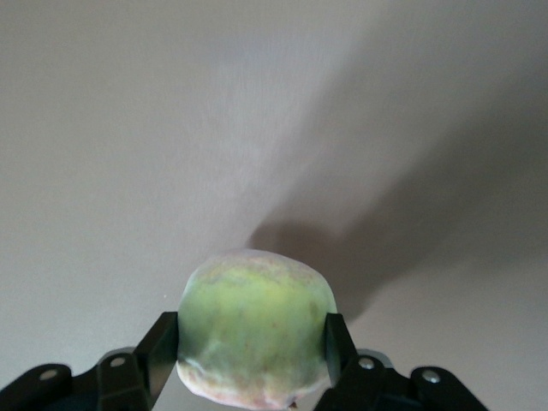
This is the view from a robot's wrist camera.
Compute the depth of point x=38, y=294 in camera coordinates. Reply in plain English. -> I'd say 25.6 centimeters.
point x=449, y=166 or point x=176, y=302 nearer to camera
Reply in plain English. -> Point x=449, y=166, by the look of it.
Tell me how far it is between point x=449, y=166 and point x=516, y=243. Reply in plain English. -> About 5.4 centimeters, straight-line.
Would you say point x=499, y=348 sits under 40 centimeters away from the camera? True or false? -> True
